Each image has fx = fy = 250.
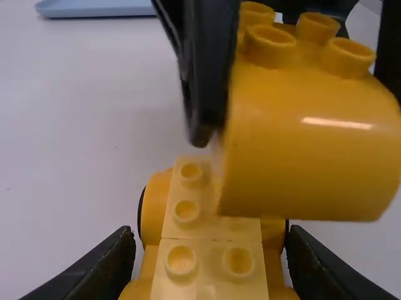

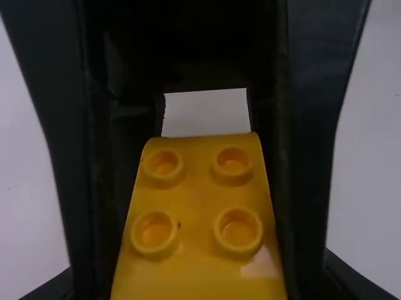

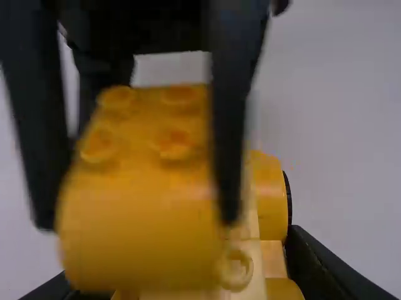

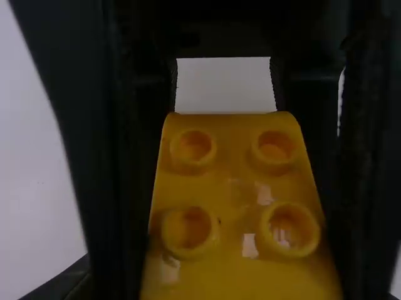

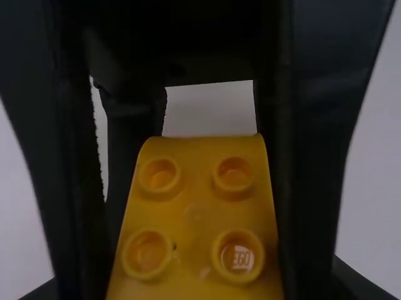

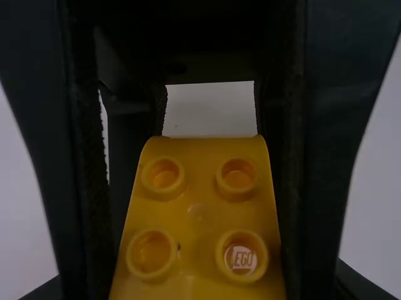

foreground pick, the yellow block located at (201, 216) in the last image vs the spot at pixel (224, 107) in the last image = yellow block located at (201, 216) in the last image
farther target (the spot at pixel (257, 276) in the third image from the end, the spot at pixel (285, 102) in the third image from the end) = spot at pixel (285, 102) in the third image from the end
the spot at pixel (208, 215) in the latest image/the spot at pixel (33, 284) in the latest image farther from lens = spot at pixel (33, 284) in the latest image
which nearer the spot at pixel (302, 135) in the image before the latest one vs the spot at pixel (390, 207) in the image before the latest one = spot at pixel (302, 135) in the image before the latest one
